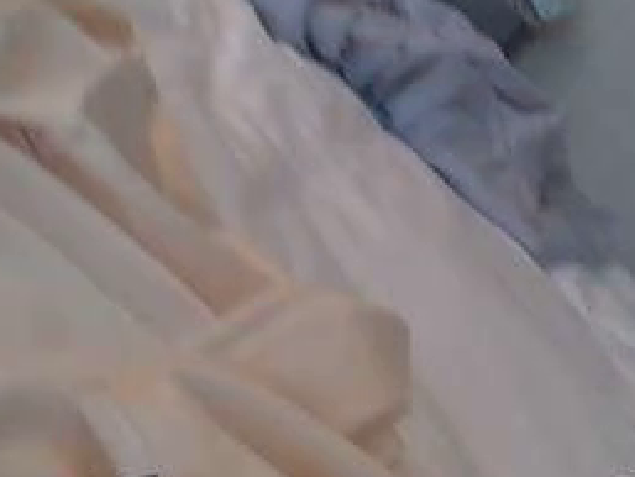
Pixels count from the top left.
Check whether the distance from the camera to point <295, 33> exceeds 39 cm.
yes
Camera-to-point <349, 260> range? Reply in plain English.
Estimated at 53.1 cm.
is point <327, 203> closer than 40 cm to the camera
no
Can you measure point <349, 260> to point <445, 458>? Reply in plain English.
They're about 15.1 cm apart.
